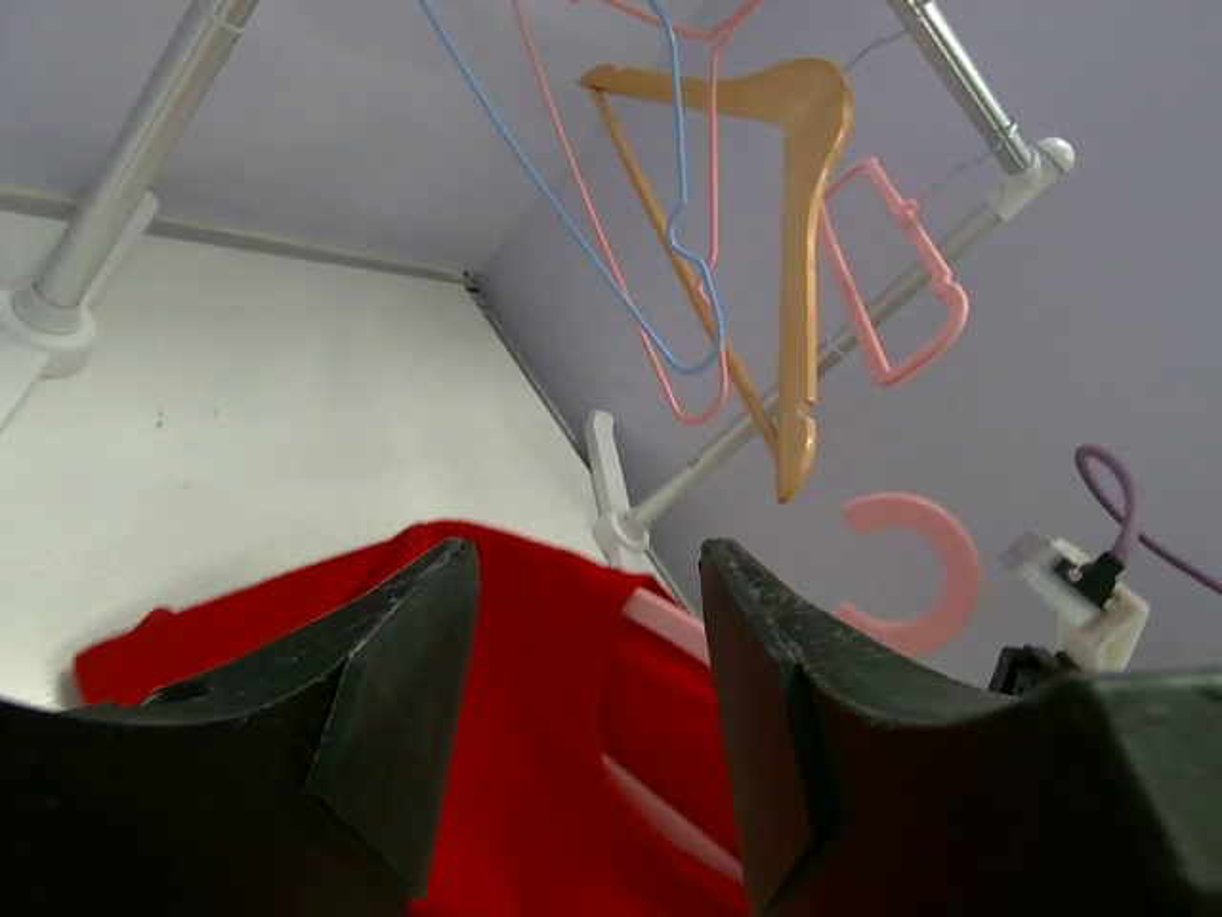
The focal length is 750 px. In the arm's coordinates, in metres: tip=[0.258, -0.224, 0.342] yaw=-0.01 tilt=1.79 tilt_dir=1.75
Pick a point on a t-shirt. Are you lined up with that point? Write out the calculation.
T-shirt: at (535, 765)
Spot straight below the gripper: below the picture
Gap right in the picture ≈ 0.146 m
Gap up in the picture ≈ 0.131 m
Picture right, in the arm's axes = (cos(yaw), sin(yaw)) = (cos(-0.01), sin(-0.01)) = (1.000, -0.010)
Picture up, in the arm's axes = (-sin(yaw), cos(yaw)) = (0.010, 1.000)
Move = gap right × picture right + gap up × picture up = 0.146 × (1.000, -0.010) + 0.131 × (0.010, 1.000) = (0.147, 0.130) m
Goal = tip + move = (0.258, -0.224) + (0.147, 0.130) = (0.405, -0.094) m
Length of the move = √(0.147² + 0.130²) = 0.196 m
Lined up (within 0.02 m)? 0.196 ≥ 0.02, so no
